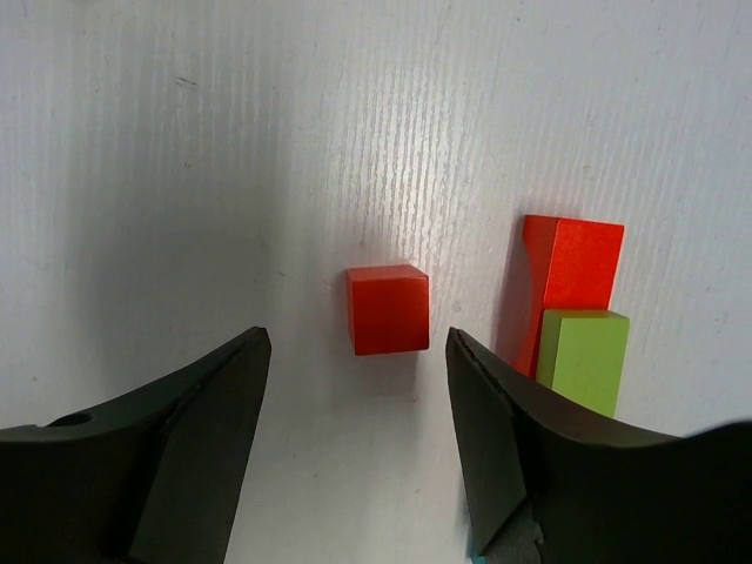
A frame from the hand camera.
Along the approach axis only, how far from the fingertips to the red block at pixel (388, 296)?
around 1.0 centimeters
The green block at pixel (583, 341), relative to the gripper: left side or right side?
right
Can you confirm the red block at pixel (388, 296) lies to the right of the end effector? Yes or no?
yes
